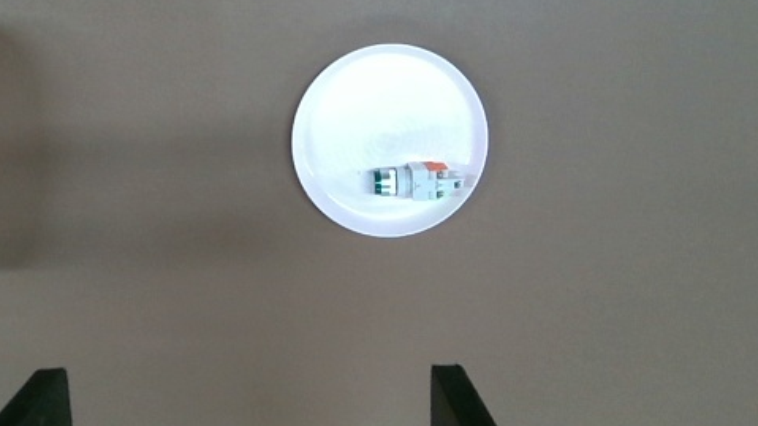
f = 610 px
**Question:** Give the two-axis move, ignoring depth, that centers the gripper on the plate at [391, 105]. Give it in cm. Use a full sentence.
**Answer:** Aligning the claw with the plate in the gripper frame takes 11.0 cm right and 5.7 cm up.

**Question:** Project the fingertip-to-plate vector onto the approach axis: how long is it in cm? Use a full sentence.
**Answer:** The approach depth from the fingertips to the plate is about 42.6 cm.

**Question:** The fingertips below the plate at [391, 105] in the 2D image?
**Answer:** Yes.

